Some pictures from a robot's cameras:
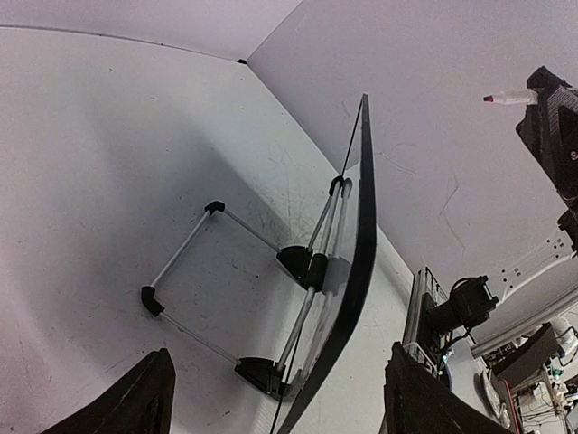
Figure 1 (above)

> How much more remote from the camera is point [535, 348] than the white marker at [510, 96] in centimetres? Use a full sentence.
The range offset of point [535, 348] beyond the white marker at [510, 96] is 71.0 centimeters.
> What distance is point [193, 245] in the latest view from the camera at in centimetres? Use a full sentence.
The z-distance from the camera to point [193, 245] in the latest view is 30.0 centimeters.
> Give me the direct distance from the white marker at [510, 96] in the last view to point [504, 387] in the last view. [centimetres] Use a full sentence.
Taking depth into account, the white marker at [510, 96] in the last view and point [504, 387] in the last view are 114.2 centimeters apart.
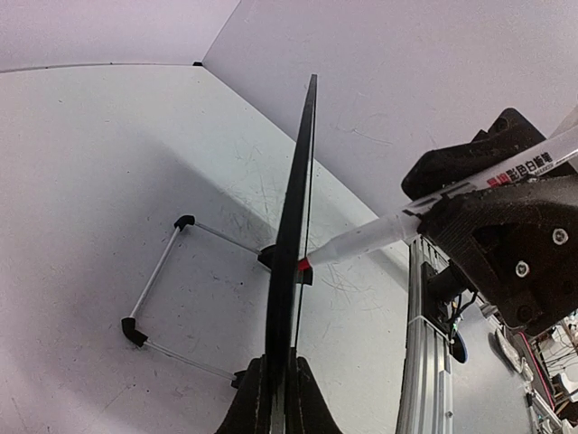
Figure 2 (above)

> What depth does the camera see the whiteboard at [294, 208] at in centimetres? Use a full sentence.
Measured from the camera, the whiteboard at [294, 208] is 9.0 centimeters away.
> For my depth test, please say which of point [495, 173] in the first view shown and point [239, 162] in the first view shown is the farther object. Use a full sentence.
Between point [495, 173] in the first view shown and point [239, 162] in the first view shown, the greater distance from the camera belongs to point [495, 173] in the first view shown.
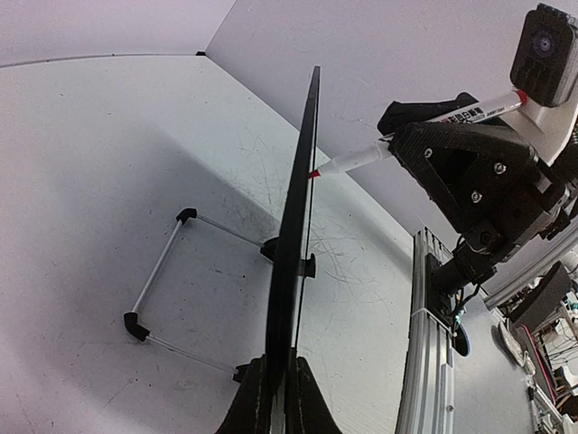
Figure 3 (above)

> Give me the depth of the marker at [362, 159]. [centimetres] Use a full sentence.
The distance between the camera and the marker at [362, 159] comes out to 14.0 centimeters.
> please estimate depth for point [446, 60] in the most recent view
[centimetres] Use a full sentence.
Point [446, 60] in the most recent view is at a depth of 54.5 centimeters.
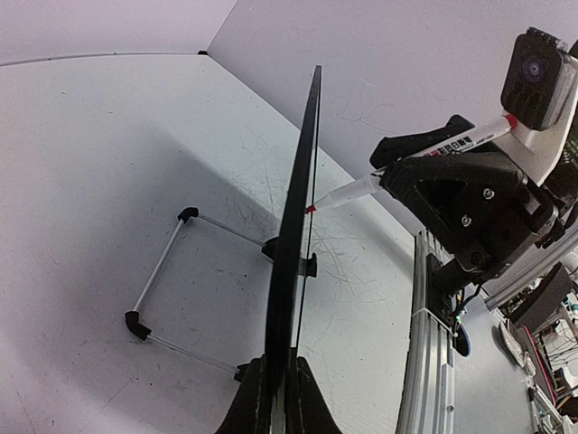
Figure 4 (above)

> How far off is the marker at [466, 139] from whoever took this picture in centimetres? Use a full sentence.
In camera coordinates, the marker at [466, 139] has a depth of 14.1 centimeters.
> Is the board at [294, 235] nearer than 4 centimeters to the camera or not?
Nope.
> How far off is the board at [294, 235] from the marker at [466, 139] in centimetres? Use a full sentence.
As the crow flies, the marker at [466, 139] to the board at [294, 235] is 12.0 centimeters.
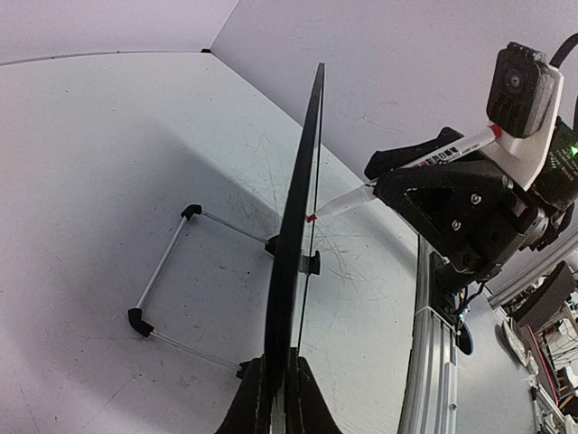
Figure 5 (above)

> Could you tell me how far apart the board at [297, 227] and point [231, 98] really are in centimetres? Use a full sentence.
Measured point to point, the board at [297, 227] and point [231, 98] are 58.4 centimeters apart.
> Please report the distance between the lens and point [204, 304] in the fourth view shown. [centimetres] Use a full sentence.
The depth at point [204, 304] in the fourth view shown is 27.4 centimeters.
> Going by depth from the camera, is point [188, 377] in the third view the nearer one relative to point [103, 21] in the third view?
Yep.
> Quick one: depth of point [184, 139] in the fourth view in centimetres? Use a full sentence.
The depth at point [184, 139] in the fourth view is 42.7 centimeters.
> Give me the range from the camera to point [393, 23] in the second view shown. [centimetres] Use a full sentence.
The camera is separated from point [393, 23] in the second view shown by 57.4 centimeters.
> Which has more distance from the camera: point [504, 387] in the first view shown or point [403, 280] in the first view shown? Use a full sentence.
Of point [403, 280] in the first view shown and point [504, 387] in the first view shown, the one farther from the camera is point [504, 387] in the first view shown.
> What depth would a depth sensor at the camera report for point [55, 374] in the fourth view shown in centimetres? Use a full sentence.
From where the picture was taken, point [55, 374] in the fourth view shown is about 15.4 centimeters away.
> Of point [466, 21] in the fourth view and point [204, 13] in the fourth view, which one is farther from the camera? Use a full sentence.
Out of point [204, 13] in the fourth view and point [466, 21] in the fourth view, the one further from the camera is point [204, 13] in the fourth view.
